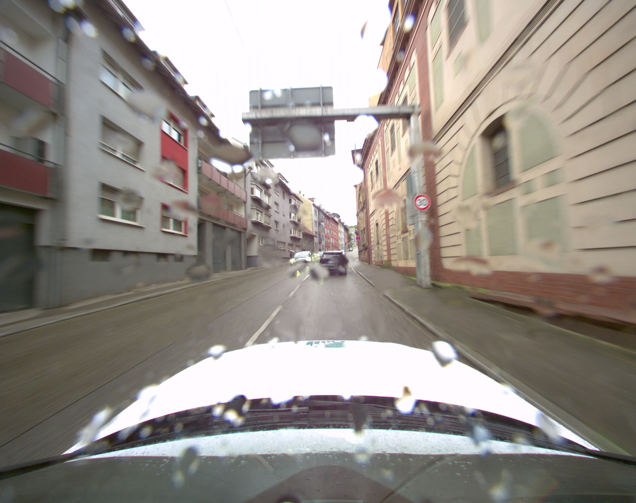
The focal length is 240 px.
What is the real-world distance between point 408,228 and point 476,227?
211 inches

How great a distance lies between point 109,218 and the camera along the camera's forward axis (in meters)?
9.99

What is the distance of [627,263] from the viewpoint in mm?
3173

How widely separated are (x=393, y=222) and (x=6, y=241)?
1541 centimetres

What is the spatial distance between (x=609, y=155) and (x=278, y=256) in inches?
1328

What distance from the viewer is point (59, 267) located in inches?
307

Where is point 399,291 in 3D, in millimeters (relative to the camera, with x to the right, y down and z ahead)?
(2713, 1428, 8380)

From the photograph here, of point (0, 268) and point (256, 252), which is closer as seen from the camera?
point (0, 268)

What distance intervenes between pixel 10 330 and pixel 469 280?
458 inches

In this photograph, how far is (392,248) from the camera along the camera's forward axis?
49.0 ft

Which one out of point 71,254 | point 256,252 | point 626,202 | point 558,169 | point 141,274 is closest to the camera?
point 626,202

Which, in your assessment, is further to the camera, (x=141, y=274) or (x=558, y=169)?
(x=141, y=274)

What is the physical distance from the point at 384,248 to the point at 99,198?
1548cm

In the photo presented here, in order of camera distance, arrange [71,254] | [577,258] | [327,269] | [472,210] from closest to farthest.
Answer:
[577,258] < [472,210] < [71,254] < [327,269]

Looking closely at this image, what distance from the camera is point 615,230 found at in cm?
330

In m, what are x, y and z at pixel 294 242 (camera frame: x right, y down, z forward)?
(-5.17, -1.31, 43.44)

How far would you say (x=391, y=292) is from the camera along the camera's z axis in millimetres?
8206

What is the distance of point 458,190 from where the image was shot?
23.5 ft

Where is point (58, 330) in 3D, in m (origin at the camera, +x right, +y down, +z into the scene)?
(-6.17, 1.86, 5.56)

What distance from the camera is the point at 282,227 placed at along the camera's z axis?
37779 millimetres

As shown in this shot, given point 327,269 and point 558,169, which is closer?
point 558,169

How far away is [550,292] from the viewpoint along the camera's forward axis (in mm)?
4290

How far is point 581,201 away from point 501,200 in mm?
1759
